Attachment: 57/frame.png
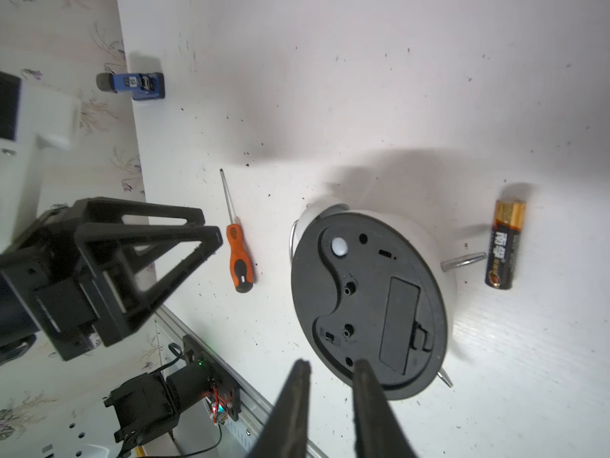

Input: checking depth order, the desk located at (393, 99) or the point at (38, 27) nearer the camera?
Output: The desk located at (393, 99).
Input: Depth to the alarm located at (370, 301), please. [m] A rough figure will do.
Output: 0.16 m.
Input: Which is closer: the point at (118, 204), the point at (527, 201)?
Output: The point at (527, 201).
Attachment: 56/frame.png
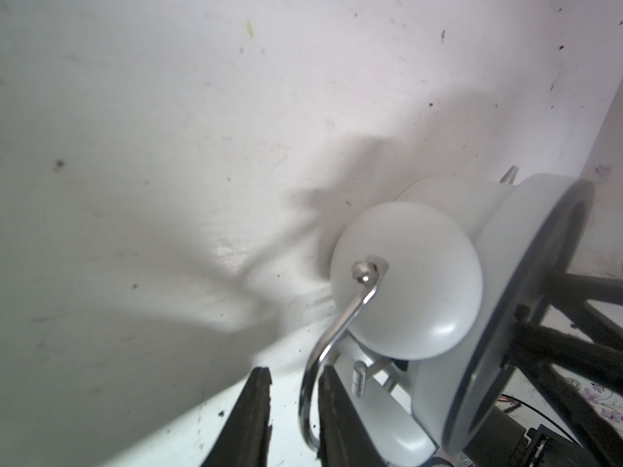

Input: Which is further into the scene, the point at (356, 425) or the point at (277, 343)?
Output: The point at (277, 343).
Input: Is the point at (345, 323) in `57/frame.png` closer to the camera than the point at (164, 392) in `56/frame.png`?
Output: No.
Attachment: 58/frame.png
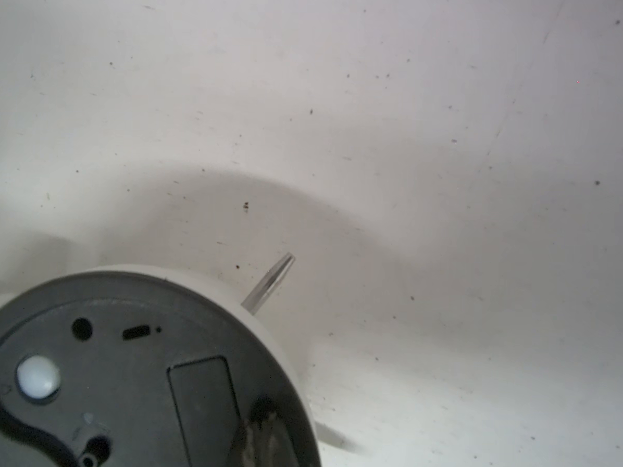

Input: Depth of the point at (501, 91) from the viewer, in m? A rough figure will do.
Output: 0.13 m.
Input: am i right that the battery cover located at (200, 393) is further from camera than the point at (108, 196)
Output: No.
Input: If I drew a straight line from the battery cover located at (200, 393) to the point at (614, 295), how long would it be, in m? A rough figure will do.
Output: 0.14 m.
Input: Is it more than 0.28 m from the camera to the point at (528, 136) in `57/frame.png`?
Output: No.
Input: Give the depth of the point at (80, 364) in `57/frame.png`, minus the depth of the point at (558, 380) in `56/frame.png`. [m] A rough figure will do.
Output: 0.52 m.
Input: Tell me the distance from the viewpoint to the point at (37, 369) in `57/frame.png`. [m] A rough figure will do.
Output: 0.59 m.
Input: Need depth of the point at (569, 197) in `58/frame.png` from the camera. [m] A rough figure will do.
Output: 0.14 m.
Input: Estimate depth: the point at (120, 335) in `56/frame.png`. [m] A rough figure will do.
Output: 0.07 m.
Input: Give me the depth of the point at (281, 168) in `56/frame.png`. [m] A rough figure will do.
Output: 0.08 m.
